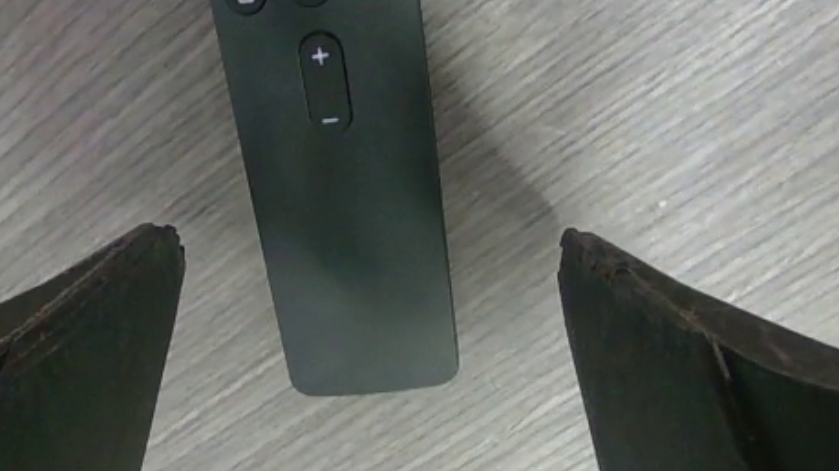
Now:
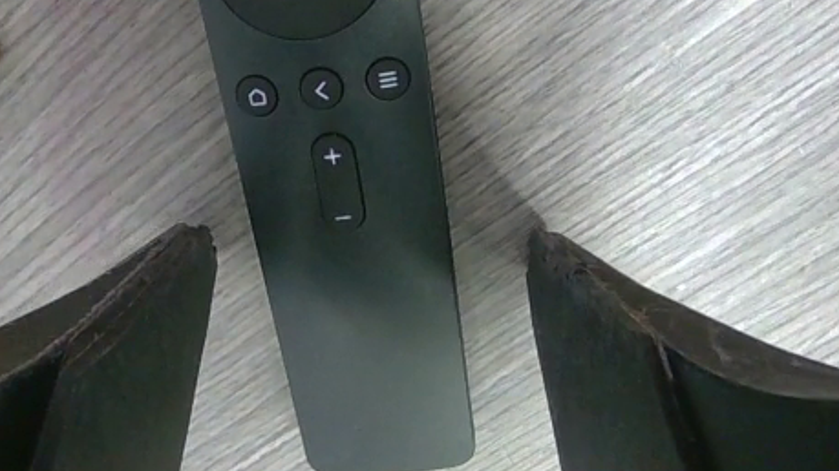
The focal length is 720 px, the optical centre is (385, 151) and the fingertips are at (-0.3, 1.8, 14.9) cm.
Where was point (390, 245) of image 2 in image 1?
[377, 151]
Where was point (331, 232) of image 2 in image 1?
[318, 136]
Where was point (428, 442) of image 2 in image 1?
[411, 362]
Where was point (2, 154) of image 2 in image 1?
out of view
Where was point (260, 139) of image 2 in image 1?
[247, 39]
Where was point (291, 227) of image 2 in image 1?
[277, 132]
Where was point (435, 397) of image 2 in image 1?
[420, 316]
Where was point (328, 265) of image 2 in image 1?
[314, 172]
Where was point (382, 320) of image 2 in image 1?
[368, 232]
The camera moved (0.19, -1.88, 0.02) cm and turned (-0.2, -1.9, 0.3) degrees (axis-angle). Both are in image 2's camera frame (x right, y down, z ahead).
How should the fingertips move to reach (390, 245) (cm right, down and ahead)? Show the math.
Same point in image 1: (377, 151)
Lens distortion: small
Without the rotation = (377, 151) rotated by (0.2, 1.9, -0.3) degrees = (401, 148)
Shift in y = 148 - 245 = -97 px
Pixels from centre = 148 - 151 = -3 px
Depth = (focal length * move down - pixels from centre * move ahead) / shift = (720 * (-1.88) - (-3) * 0.02) / (-97) = (-1353.6 - (-0.06)) / (-97) = -1353.54 / (-97) = 14.0 cm
Right of the camera = (x - centre x) * depth / focal length = (390 - 385) * 14.0 / 720 = 0.1 cm
Down from the camera = (y - centre y) * depth / focal length = (245 - 151) * 14.0 / 720 = 1.8 cm
From the fingertips = (right, down, depth) - fingertips = (0.1, 1.8, 14.0) - (-0.3, 1.8, 14.9) = (0.4, 0.0, -0.9) cm
If I closed now, would that point be between the fingertips? yes
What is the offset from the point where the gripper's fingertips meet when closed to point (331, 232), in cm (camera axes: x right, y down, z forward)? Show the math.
Same point in image 1: (318, 136)
Lens distortion: small
Without the rotation = (318, 136) rotated by (0.2, 1.9, -0.3) degrees = (342, 134)
Shift in y = 134 - 232 = -98 px
Pixels from centre = 134 - 151 = -17 px
Depth = (focal length * move down - pixels from centre * move ahead) / shift = (720 * (-1.88) - (-17) * 0.02) / (-98) = (-1353.6 - (-0.34)) / (-98) = -1353.26 / (-98) = 13.8 cm
Right of the camera = (x - centre x) * depth / focal length = (331 - 385) * 13.8 / 720 = -1.0 cm
Down from the camera = (y - centre y) * depth / focal length = (232 - 151) * 13.8 / 720 = 1.6 cm
From the fingertips = (right, down, depth) - fingertips = (-1.0, 1.6, 13.8) - (-0.3, 1.8, 14.9) = (-0.7, -0.2, -1.1) cm
If I closed now, would that point be between the fingertips? maybe
